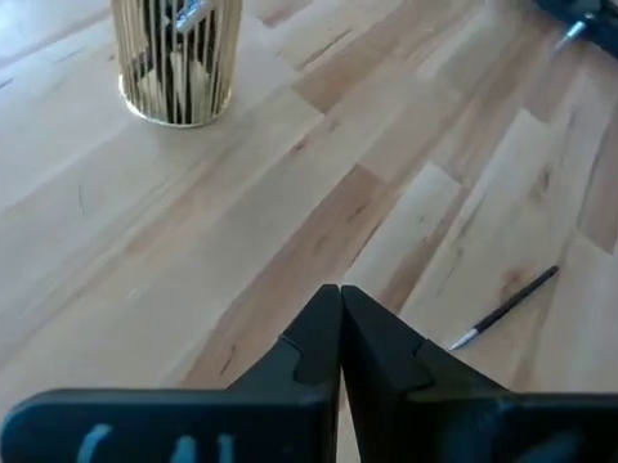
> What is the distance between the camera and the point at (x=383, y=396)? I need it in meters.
0.068 m
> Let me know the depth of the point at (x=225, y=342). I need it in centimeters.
23.8 cm
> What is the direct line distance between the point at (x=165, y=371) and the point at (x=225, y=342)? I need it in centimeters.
3.5 cm
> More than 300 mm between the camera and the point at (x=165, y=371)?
no
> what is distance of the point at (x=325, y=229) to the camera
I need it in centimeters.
29.1 cm
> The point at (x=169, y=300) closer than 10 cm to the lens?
no
